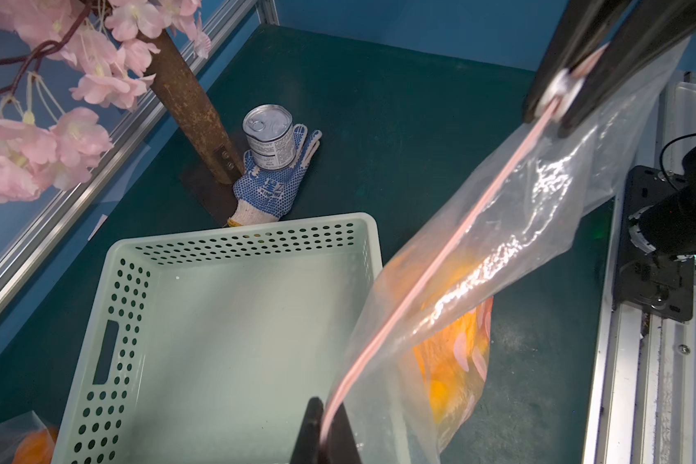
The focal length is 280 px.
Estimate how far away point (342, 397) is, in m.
0.082
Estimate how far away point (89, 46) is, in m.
0.200
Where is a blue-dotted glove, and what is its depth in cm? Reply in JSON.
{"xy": [266, 189], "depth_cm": 43.4}
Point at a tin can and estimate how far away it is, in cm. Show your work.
Pixel: (268, 121)
Opposite edges: (247, 139), (293, 135)
Apparent size = √((293 - 247)² + (139 - 135)²) = 46 px
Real size ≈ 6.8 cm
Distance = focal length · real size / apparent size = 280 · 6.8 / 46 = 41.4 cm
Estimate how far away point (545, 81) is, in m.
0.105
